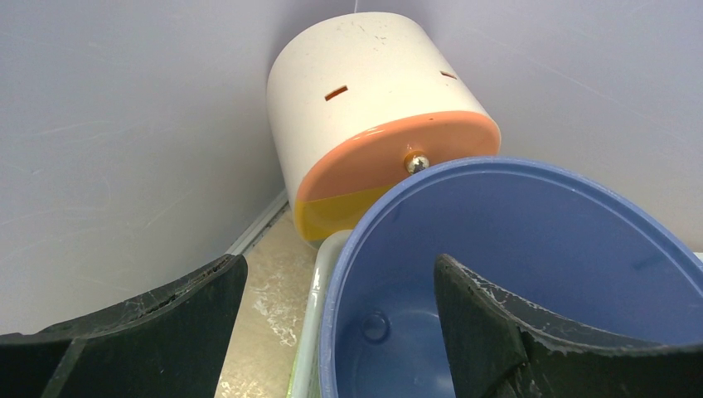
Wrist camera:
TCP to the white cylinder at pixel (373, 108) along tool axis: 181 mm.
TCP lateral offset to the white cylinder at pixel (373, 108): 22 mm to the right.
